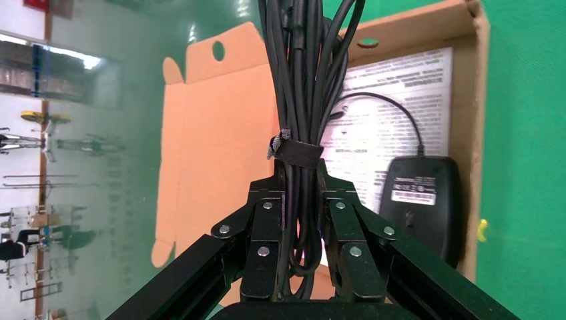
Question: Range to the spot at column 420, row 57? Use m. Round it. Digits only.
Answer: 0.23

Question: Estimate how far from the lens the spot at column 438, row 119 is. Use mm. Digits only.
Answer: 221

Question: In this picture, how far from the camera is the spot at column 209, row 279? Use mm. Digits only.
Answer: 96

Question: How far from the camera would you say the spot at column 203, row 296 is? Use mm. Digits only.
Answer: 94

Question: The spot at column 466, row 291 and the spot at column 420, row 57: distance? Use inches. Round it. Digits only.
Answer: 8

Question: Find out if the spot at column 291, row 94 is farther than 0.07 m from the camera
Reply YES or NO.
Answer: YES

